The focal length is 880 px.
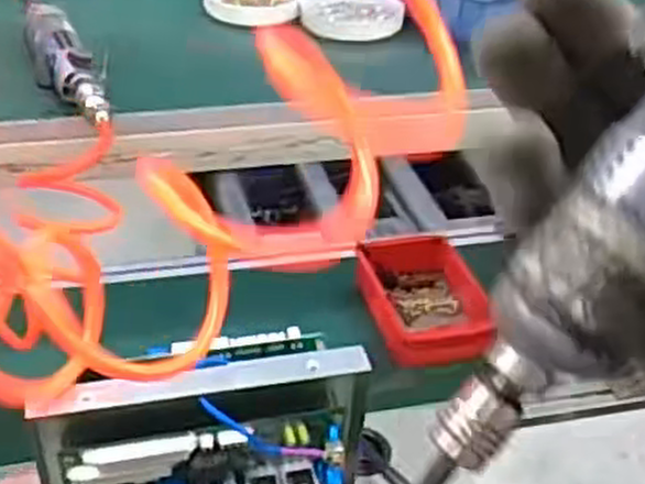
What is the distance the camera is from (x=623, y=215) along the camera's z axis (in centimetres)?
22.0

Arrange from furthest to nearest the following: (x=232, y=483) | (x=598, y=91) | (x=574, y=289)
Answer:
(x=232, y=483), (x=598, y=91), (x=574, y=289)

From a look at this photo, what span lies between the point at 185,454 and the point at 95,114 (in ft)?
1.027

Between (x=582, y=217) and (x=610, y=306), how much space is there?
0.023 metres

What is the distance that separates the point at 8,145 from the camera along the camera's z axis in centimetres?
70.6

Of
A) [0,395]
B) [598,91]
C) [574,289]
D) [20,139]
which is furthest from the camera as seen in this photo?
[20,139]

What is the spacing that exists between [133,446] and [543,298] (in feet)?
0.992

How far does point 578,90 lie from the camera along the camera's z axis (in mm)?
250

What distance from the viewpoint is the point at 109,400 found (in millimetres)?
445

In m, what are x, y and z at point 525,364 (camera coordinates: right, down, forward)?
(0.054, 0.033, 0.235)

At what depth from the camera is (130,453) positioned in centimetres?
46.4

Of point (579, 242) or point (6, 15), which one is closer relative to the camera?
point (579, 242)

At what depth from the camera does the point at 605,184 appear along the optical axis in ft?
0.742

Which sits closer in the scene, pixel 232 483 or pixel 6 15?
pixel 232 483

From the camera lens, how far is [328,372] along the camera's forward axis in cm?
47.0

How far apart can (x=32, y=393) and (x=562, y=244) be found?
304mm

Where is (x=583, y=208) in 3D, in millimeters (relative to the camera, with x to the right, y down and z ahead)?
(66, -8, 225)

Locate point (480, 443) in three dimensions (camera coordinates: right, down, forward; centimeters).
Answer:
(4.3, 5.5, 23.7)

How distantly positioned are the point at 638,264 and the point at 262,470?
32.4cm

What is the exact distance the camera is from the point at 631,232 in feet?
0.717

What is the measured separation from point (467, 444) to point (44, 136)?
0.555 meters

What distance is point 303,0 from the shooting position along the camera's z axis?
90.0 cm

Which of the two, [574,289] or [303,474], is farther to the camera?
[303,474]
